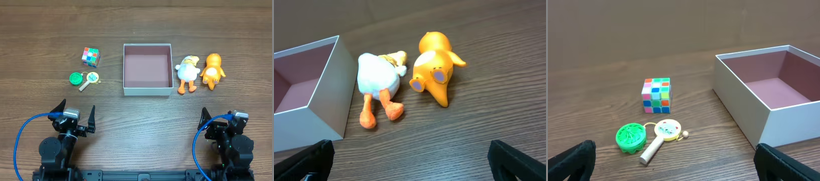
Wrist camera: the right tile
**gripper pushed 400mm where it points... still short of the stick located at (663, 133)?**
No

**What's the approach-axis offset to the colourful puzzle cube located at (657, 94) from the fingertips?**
220mm

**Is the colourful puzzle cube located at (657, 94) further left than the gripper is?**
Yes

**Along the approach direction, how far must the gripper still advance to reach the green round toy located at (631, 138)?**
146mm

